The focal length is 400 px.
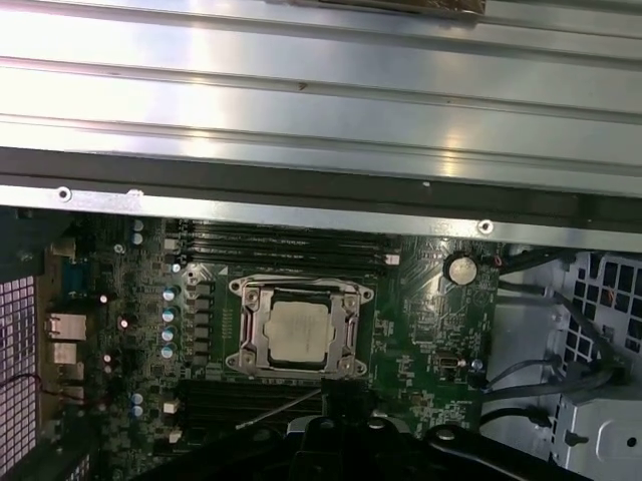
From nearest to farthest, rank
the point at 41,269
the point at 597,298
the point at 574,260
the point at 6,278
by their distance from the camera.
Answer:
1. the point at 6,278
2. the point at 41,269
3. the point at 597,298
4. the point at 574,260

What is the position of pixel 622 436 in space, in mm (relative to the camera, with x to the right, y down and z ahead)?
(169, 107, 220)

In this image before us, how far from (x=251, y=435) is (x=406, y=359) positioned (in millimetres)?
210

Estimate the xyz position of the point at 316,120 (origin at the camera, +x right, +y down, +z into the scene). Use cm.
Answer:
(-0.3, -9.5, 30.3)

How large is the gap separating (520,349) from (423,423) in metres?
0.098

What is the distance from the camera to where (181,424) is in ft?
0.932

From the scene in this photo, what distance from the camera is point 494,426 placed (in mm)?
322

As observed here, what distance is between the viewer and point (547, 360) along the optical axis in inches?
12.51

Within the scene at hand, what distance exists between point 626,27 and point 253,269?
13.31 inches

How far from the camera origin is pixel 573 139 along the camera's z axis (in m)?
0.312

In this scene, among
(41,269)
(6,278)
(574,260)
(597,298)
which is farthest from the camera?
(574,260)

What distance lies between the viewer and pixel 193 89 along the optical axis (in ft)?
0.969

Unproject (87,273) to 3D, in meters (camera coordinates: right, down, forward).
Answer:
(-0.165, 0.020, 0.278)

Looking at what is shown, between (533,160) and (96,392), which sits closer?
(96,392)

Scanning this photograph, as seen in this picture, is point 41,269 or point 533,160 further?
point 533,160

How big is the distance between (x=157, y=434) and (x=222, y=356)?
79 mm

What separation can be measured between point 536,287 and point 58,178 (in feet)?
1.050

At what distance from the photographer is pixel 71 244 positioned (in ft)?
0.830

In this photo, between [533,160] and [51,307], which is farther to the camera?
[533,160]

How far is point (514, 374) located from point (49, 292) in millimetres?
347

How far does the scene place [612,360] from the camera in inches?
9.88

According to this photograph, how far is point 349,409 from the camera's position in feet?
0.439

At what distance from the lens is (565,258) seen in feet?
1.006
